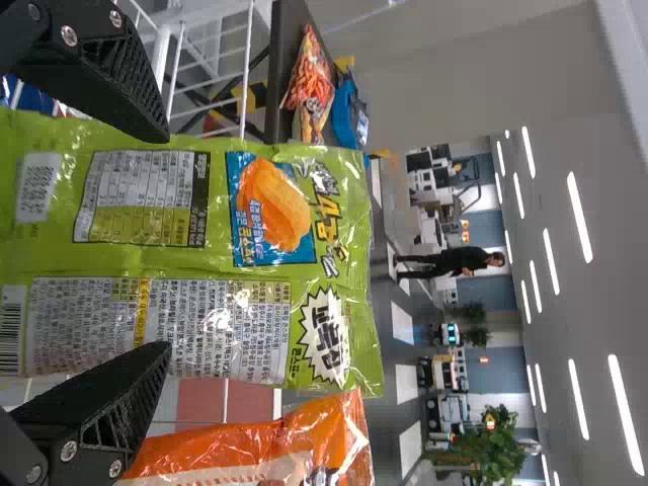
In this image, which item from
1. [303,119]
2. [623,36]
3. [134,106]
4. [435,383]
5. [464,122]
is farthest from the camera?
[435,383]

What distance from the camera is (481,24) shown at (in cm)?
164.1

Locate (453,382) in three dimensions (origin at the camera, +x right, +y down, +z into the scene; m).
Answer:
(2.115, 2.413, 6.754)

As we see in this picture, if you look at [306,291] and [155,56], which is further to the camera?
[155,56]

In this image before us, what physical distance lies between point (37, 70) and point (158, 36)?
0.316 metres

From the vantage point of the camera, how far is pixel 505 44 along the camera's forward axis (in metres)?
1.696

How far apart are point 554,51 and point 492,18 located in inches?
13.02

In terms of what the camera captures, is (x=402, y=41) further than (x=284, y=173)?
Yes

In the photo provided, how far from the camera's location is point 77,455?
9.6 centimetres

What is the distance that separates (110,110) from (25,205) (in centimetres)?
11.1

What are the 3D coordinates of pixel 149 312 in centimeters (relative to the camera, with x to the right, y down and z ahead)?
(-8.8, 3.6, 19.6)

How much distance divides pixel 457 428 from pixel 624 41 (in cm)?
642.3

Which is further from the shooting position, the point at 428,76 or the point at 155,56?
the point at 428,76

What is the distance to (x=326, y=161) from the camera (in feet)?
0.886

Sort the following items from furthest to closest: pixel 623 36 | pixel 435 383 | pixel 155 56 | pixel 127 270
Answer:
pixel 435 383 > pixel 623 36 > pixel 155 56 > pixel 127 270

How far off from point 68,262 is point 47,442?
0.129 metres

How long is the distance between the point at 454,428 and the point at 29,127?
7512 millimetres

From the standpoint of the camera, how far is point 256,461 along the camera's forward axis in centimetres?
17.5

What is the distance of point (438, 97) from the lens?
6.465ft

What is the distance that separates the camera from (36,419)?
0.330ft

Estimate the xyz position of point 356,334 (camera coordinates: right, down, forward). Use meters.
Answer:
(0.017, 0.057, 0.243)

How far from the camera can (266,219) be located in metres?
0.226

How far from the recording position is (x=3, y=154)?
21.6 cm
